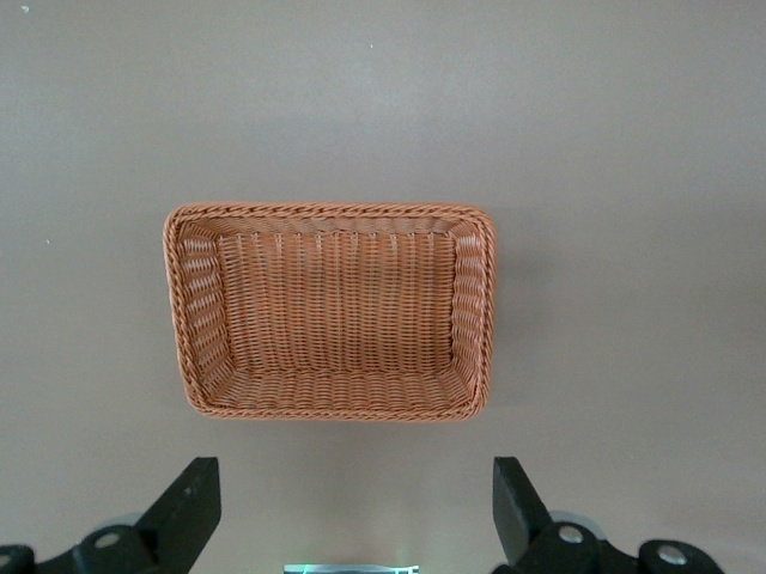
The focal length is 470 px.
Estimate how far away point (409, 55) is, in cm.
48.3
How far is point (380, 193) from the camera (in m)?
0.520
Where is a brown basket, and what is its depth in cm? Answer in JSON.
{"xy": [347, 311], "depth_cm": 55.3}
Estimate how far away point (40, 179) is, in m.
0.521
